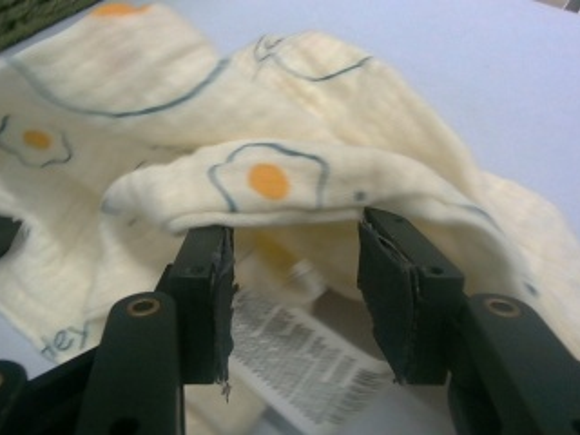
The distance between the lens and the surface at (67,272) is 142 mm.
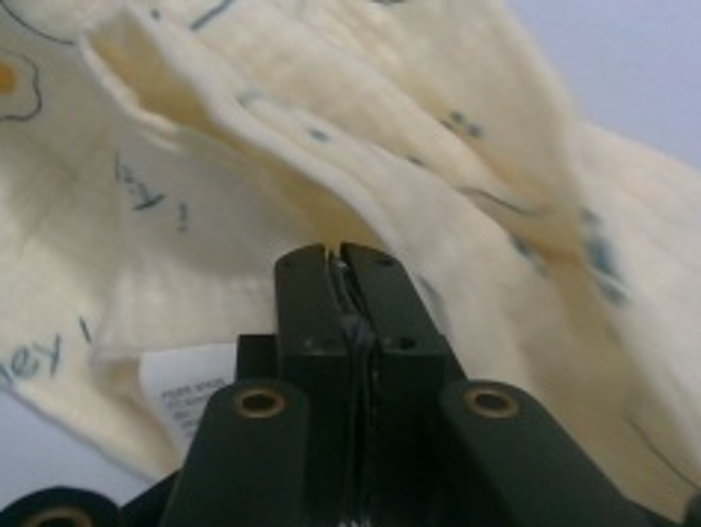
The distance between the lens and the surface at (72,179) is 171 mm.
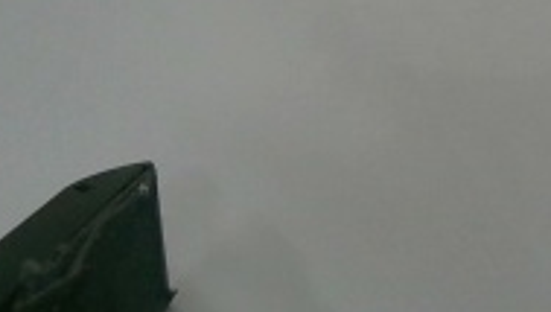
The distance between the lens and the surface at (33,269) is 67 mm.
